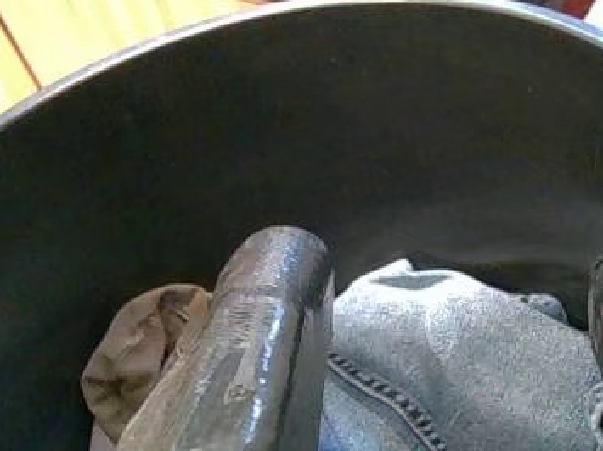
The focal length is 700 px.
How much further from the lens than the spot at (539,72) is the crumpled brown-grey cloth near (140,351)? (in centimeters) 9.8
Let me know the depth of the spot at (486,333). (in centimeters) 34.1
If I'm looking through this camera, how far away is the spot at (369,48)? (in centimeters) 33.1
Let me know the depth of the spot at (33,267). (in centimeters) 34.9
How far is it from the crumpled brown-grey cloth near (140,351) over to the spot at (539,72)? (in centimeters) 23.0
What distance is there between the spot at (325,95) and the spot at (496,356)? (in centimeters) 16.0
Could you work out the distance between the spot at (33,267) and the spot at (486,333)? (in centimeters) 22.2
